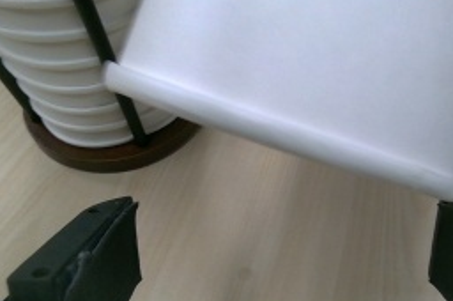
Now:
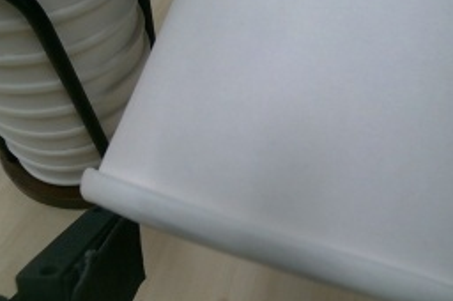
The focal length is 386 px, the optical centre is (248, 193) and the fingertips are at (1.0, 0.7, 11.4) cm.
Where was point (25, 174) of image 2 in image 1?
[49, 135]
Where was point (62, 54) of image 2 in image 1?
out of view
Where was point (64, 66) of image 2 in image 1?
[88, 9]
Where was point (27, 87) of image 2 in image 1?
[51, 35]
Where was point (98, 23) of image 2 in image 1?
out of view
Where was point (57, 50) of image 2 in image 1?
out of view
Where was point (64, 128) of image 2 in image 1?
[89, 83]
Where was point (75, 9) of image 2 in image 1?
out of view
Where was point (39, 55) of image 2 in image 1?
out of view
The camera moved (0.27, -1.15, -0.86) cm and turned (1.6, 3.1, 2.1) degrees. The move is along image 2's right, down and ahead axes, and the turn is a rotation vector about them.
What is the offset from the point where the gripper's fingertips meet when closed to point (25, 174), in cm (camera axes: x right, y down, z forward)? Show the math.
Match in image 1: (49, 135)
Lens distortion: small
Without the rotation = (49, 135) rotated by (-1.6, -3.1, -2.1) degrees = (21, 152)
Parallax in y = 152 − 174 = -22 px
Pixels from centre = 152 − 193 = -41 px
Depth = (focal length × move down − pixels from centre × move ahead) / parallax = (386 × (-1.15) − (-41) × (-0.86)) / (-22) = (-443.9 − 35.26) / (-22) = -479.16 / (-22) = 21.8 cm
Right of the camera = (x − centre x) × depth / focal length = (25 − 248) × 21.8 / 386 = -12.6 cm
Down from the camera = (y − centre y) × depth / focal length = (174 − 193) × 21.8 / 386 = -1.1 cm
Offset = (right, down, depth) − fingertips = (-12.6, -1.1, 21.8) − (1.0, 0.7, 11.4) = (-13.6, -1.8, 10.4) cm
Would closing now pinch that exact spot? no
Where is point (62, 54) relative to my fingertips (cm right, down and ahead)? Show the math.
Match in image 1: out of view, so can't triangulate
Depth ≈ 13.9 cm
Right of the camera = (x − centre x) × depth / focal length = (62 − 248) × 13.9 / 386 = -6.7 cm
Down from the camera = (y − centre y) × depth / focal length = (54 − 193) × 13.9 / 386 = -5.0 cm
Offset = (right, down, depth) − fingertips = (-6.7, -5.0, 13.9) − (1.0, 0.7, 11.4) = (-7.7, -5.7, 2.5) cm
Would closing now pinch that exact spot? no
